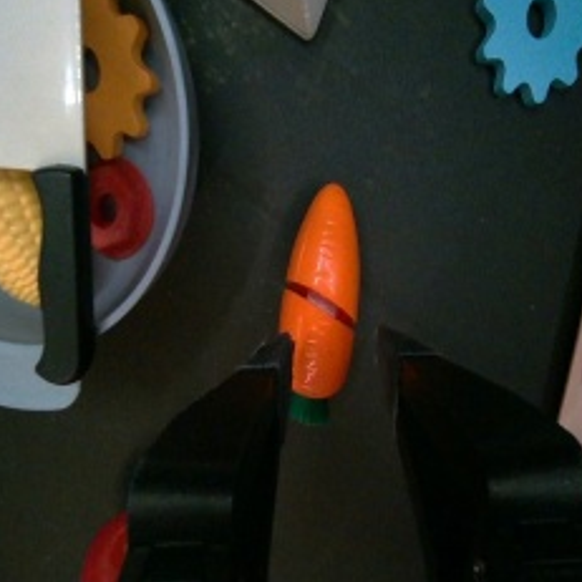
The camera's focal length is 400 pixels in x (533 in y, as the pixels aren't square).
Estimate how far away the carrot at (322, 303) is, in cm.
17.0
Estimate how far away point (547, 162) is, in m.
0.185
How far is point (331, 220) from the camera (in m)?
0.161
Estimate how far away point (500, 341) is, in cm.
19.9
